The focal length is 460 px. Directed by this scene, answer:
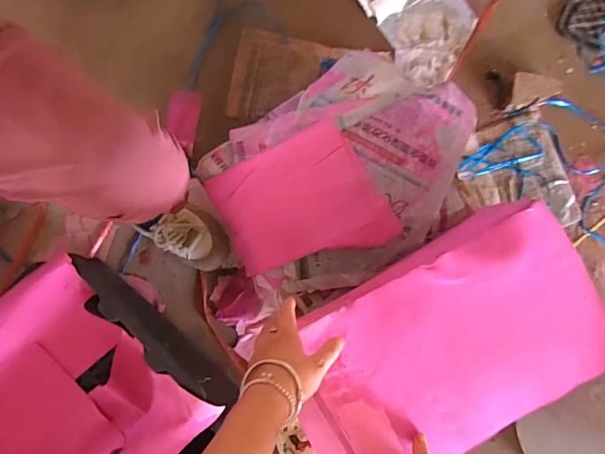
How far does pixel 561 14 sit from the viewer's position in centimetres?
103.9

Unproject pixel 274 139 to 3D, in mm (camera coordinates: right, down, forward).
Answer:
(-41, -131, 690)

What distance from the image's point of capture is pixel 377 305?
56.5cm

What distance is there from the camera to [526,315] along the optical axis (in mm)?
588

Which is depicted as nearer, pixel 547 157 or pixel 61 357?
pixel 61 357

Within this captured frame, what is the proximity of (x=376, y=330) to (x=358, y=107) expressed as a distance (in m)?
0.335

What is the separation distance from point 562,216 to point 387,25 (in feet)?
1.886

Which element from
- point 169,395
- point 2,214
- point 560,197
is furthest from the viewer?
point 560,197

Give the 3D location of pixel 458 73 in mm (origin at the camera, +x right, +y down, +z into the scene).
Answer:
(351, -343, 1032)

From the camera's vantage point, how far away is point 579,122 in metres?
1.029

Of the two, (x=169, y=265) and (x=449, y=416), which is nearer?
(x=449, y=416)

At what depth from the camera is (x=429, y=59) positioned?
1026 millimetres

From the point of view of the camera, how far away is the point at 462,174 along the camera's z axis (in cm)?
71.2

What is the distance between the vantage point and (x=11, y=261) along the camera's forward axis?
93.6 centimetres

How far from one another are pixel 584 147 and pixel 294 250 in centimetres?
76.8

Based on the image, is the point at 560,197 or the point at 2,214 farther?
the point at 560,197

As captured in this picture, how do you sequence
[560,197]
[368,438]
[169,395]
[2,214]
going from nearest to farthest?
[368,438] < [169,395] < [2,214] < [560,197]

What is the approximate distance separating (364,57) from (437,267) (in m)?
0.361

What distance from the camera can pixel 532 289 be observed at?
58.9cm

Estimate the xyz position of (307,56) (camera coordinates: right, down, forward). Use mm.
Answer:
(11, -372, 1006)

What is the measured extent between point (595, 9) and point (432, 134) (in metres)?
0.661

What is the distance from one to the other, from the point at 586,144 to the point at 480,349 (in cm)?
69.9

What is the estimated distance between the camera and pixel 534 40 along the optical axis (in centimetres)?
105.1
